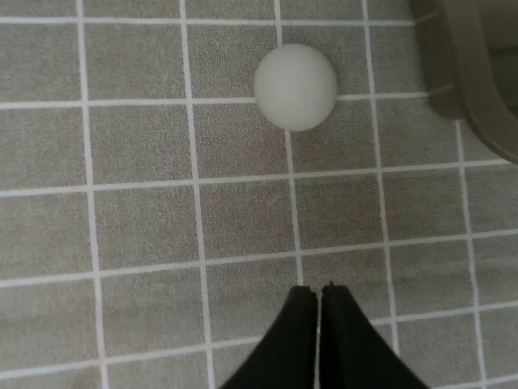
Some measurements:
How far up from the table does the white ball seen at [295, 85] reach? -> 3.4 cm
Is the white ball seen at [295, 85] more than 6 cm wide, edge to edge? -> No
